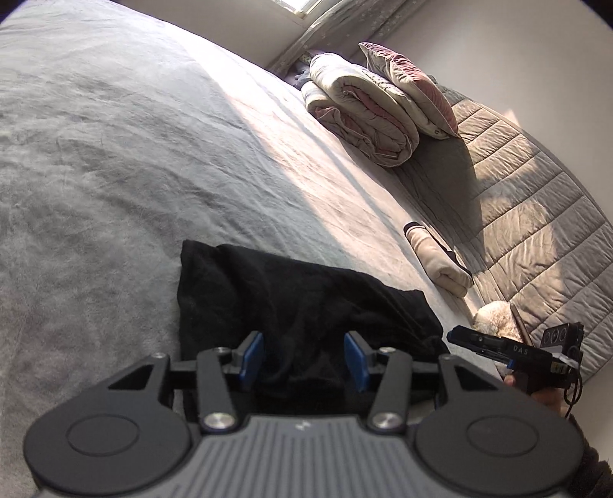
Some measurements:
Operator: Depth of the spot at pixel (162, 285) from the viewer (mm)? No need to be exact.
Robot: About 172 mm.
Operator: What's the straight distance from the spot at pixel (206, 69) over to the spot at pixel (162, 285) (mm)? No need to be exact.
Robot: About 705 mm.
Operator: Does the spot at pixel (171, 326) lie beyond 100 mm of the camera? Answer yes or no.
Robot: Yes.
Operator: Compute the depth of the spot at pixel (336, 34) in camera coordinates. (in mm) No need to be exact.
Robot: About 1756 mm.
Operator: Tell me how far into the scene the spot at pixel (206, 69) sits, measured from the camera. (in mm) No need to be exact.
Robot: About 592 mm.
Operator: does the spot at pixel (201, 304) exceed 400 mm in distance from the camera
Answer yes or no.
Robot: No.
